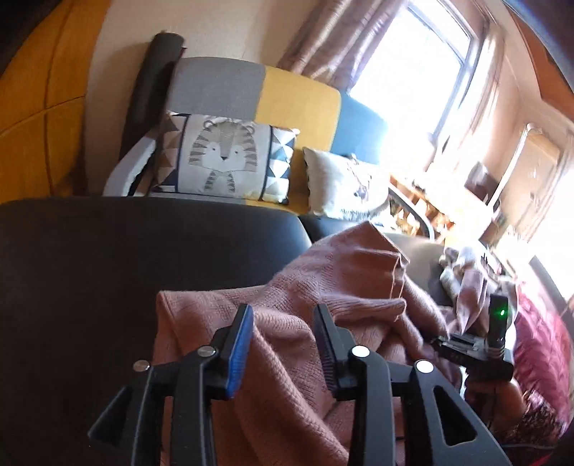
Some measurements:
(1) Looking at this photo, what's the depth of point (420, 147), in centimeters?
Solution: 133.2 cm
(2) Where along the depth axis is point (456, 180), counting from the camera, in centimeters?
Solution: 127.1 cm
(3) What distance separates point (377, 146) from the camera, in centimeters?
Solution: 102.3 cm
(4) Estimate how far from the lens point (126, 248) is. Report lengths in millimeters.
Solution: 268 mm
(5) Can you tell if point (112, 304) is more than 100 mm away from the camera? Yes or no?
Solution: yes
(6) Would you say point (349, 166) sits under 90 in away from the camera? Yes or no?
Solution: yes
